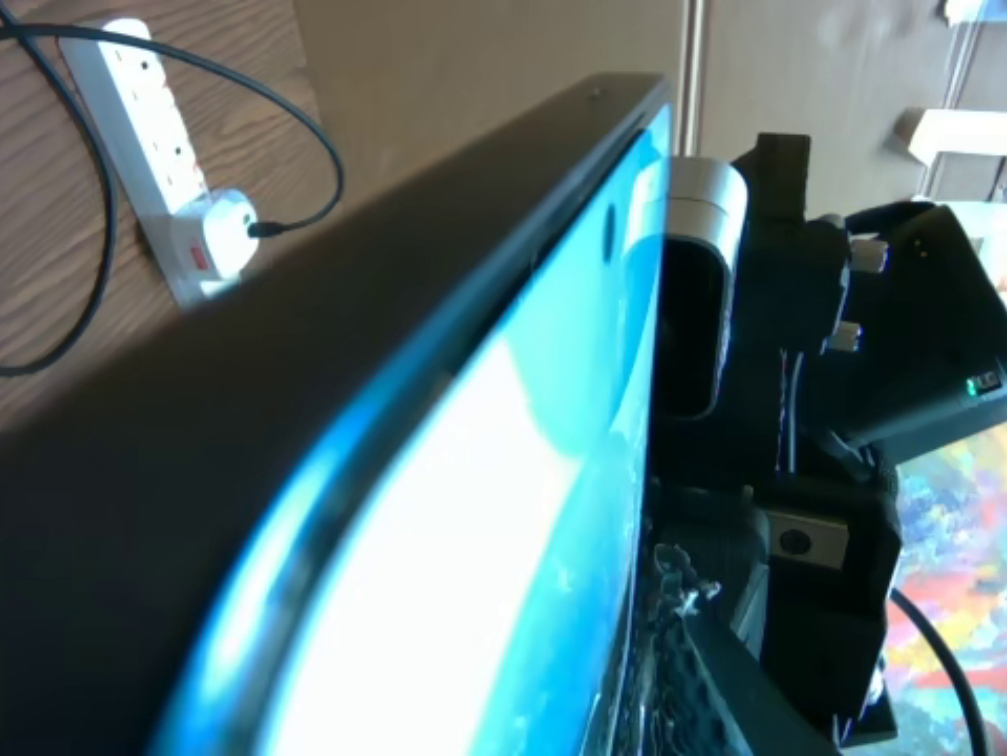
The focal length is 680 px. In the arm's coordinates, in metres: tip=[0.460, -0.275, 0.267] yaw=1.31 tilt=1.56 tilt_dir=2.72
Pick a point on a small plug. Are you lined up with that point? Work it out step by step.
Small plug: at (215, 227)
Spot straight below the gripper: left of the image
Offset right in the image ~ 0.081 m
Offset up in the image ~ 0.366 m
Image right, in the arm's axes = (cos(yaw), sin(yaw)) = (cos(1.31), sin(1.31)) = (0.258, 0.966)
Image up, in the arm's axes = (-sin(yaw), cos(yaw)) = (-0.966, 0.258)
Move = offset right * image right + offset up * image up = 0.081 * (0.258, 0.966) + 0.366 * (-0.966, 0.258) = (-0.333, 0.173) m
Target = tip + move = (0.460, -0.275) + (-0.333, 0.173) = (0.127, -0.102) m
Length of the move = sqrt((-0.333)**2 + 0.173**2) = 0.375 m
Lined up (within 0.02 m)? 0.375 >= 0.02, so no
